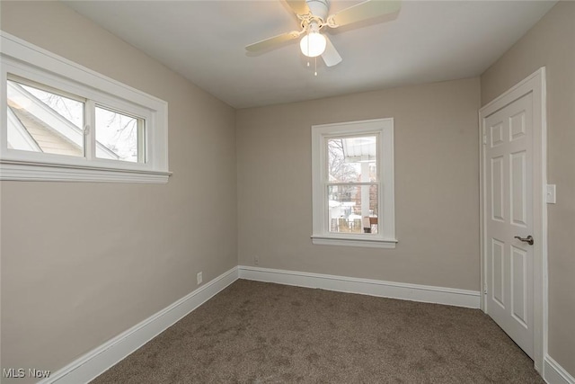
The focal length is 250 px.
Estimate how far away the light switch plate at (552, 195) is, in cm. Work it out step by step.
Edges: (551, 184), (551, 204)
True span ~ 13.7 cm
Span in pixels = 204 - 184 = 20 px
Depth = focal length * true span / span in pixels = 250 * 13.7 / 20 = 171.2 cm
